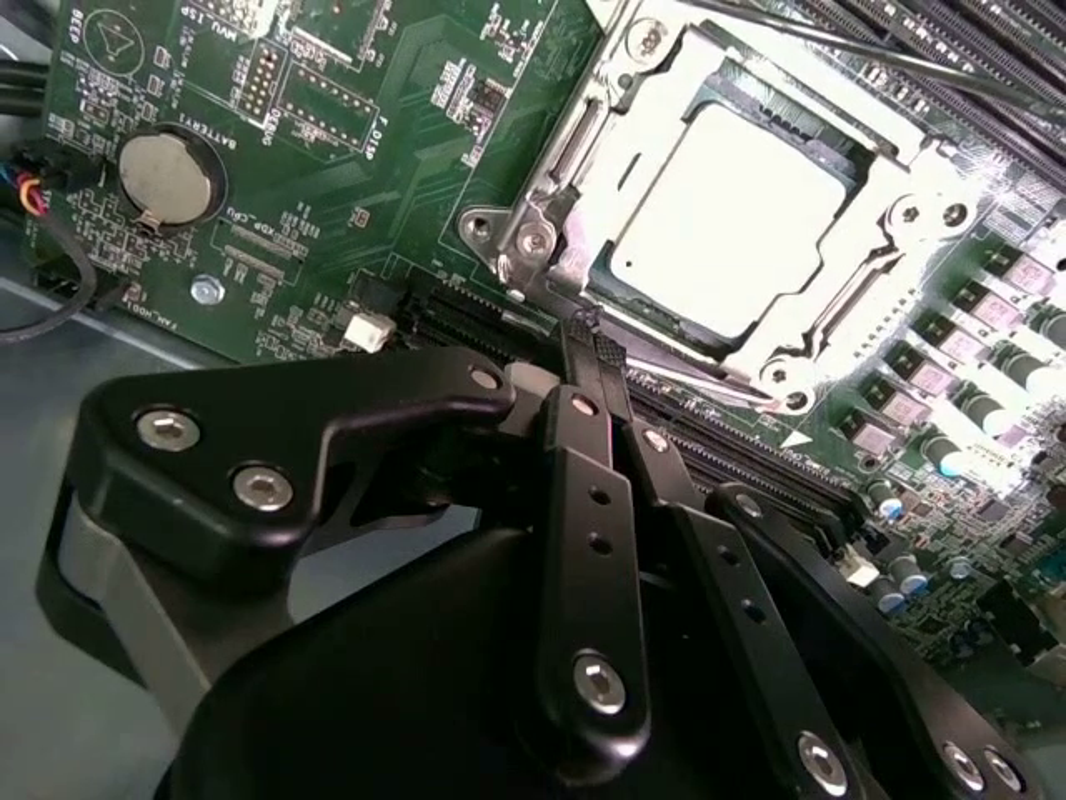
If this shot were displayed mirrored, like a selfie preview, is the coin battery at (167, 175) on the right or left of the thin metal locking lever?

Right

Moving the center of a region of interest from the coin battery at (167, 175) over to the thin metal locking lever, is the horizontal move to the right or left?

Right

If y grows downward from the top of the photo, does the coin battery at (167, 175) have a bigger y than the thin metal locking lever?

No

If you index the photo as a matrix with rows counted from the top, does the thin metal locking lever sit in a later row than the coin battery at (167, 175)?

Yes

